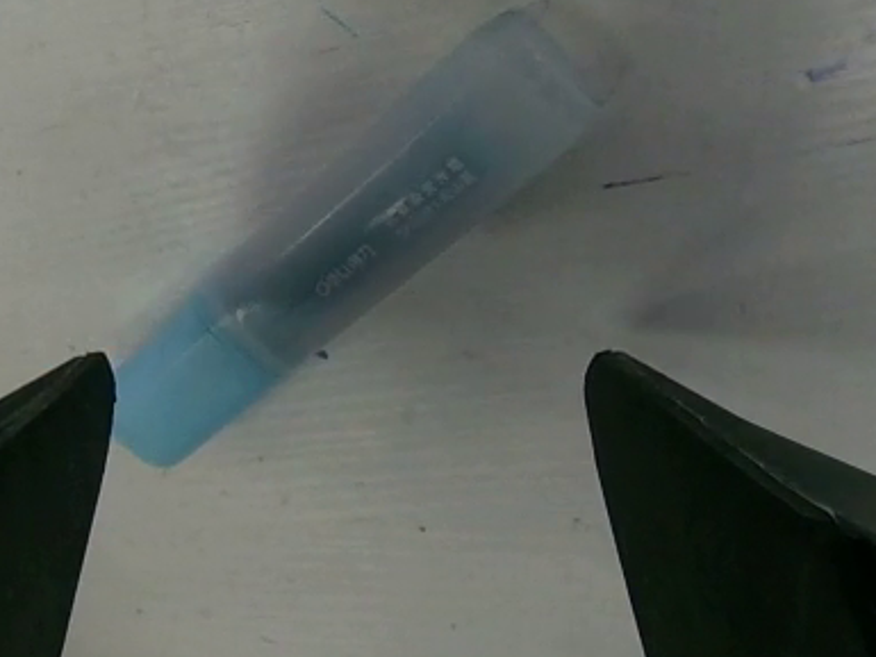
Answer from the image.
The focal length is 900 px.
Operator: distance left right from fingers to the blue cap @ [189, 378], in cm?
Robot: About 3.0 cm to the left, I think.
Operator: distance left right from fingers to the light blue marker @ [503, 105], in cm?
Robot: About 2.5 cm to the right, I think.
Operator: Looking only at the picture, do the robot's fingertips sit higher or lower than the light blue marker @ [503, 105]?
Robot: In the picture, the robot's fingertips appear lower than the light blue marker @ [503, 105].
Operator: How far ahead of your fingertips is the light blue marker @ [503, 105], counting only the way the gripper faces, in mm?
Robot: Still 27 mm.
